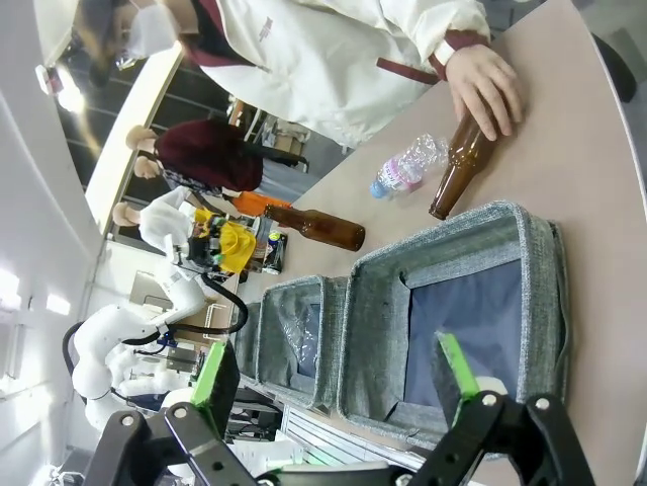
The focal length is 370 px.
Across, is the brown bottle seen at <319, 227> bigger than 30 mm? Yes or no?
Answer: yes
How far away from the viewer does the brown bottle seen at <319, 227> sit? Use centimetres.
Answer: 66.1
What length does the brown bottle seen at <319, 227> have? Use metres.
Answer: 0.192
